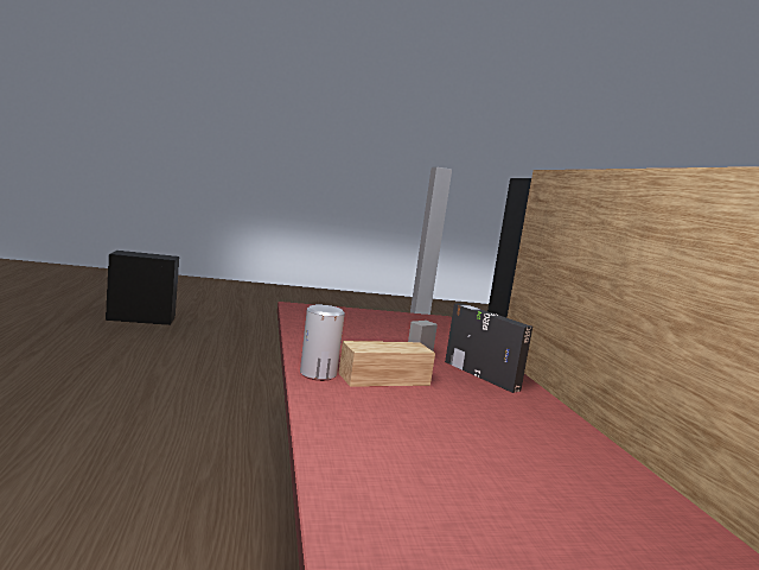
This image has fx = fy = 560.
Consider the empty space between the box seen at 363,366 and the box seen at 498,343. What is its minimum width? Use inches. 4.6
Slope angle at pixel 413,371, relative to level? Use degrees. 90
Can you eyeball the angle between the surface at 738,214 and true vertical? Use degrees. 0
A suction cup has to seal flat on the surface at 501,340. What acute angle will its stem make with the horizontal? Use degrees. 0
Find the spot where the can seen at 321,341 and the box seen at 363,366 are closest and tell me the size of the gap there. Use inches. 0.3
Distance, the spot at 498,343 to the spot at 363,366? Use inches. 10.9
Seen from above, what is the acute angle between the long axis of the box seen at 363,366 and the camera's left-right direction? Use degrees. 22
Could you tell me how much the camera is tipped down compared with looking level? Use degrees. 10
